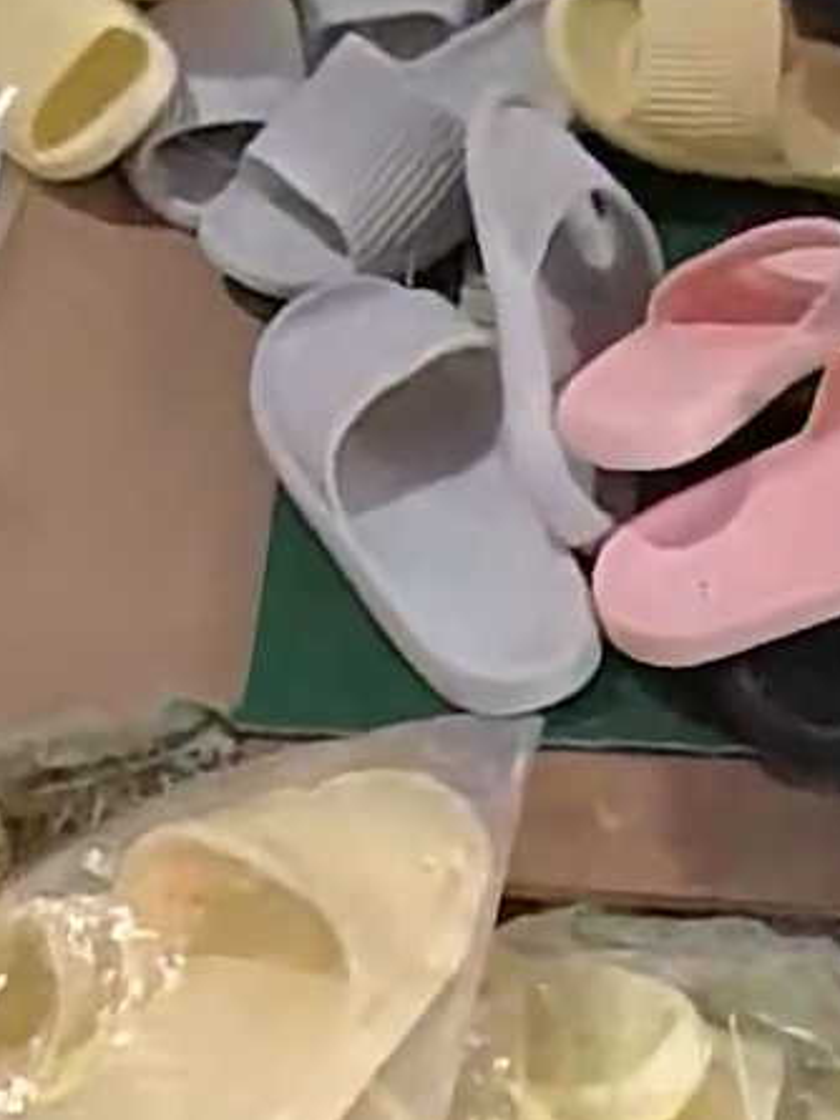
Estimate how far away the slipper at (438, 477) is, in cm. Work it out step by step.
Edges: (338, 282), (505, 716)
Physical size across the line of sight ≈ 21.8 cm
Apparent size = √((505 - 338)² + (716 - 282)²) = 465 px
Focal length ≈ 1690 px
Distance = focal length × physical size / apparent size = 1690 × 21.8 / 465 = 79.2 cm
